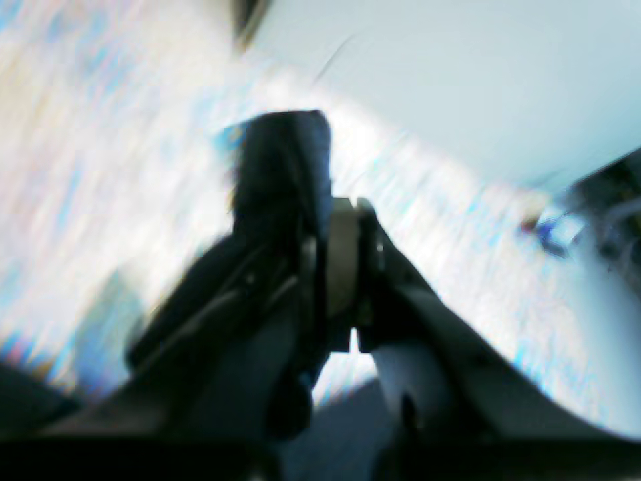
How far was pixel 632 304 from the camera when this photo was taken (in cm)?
98.9

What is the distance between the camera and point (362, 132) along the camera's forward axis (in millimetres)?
574

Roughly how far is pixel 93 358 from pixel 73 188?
0.135 meters

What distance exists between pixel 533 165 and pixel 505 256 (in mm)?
233

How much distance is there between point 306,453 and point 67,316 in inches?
7.91

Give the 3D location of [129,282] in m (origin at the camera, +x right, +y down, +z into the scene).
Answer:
(-0.147, 0.032, 0.286)

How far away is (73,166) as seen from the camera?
304 millimetres

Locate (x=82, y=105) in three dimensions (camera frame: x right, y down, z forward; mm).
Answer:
(-211, -120, 333)

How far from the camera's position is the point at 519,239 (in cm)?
74.0

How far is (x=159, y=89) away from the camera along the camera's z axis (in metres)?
0.389

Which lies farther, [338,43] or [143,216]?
[338,43]

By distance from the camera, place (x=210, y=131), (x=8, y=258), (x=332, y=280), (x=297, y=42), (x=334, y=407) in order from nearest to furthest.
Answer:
(x=332, y=280)
(x=8, y=258)
(x=334, y=407)
(x=210, y=131)
(x=297, y=42)

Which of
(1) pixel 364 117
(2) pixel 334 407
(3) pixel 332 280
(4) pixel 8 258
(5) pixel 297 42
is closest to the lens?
(3) pixel 332 280

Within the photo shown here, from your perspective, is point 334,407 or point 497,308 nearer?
point 334,407

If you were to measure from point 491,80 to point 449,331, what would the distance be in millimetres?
618

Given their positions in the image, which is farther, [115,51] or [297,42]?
[297,42]

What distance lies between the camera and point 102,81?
35.5 centimetres

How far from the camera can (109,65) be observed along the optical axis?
1.206 feet

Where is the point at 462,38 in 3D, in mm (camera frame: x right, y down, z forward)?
(201, -285, 502)

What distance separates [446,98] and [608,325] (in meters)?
0.680

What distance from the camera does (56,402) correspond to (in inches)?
8.77

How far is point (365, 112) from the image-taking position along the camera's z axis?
0.597 meters

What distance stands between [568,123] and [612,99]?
0.244ft
